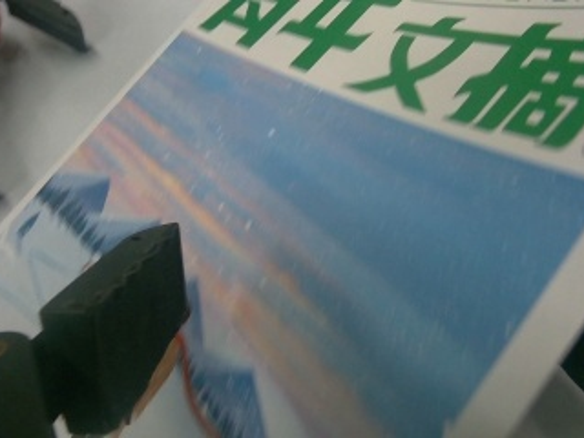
For the log: distance between the surface at [117, 302] and the cover seen at [365, 201]?
A) 56 millimeters B) 80 millimeters
B) 80 millimeters
What's the camera's distance to the cover seen at [365, 201]?
A) 206 millimeters B) 126 millimeters C) 77 millimeters
B) 126 millimeters
Tell me if the surface at [117, 302] is farther away than the surface at [73, 143].
A) Yes B) No
B) No
Next, the distance between the surface at [6, 150] and the surface at [73, 143].
A) 176 millimeters B) 52 millimeters C) 96 millimeters D) 29 millimeters
B) 52 millimeters
What is the distance between the camera and the surface at [424, 331]?
A) 217 millimeters B) 104 millimeters C) 49 millimeters
B) 104 millimeters
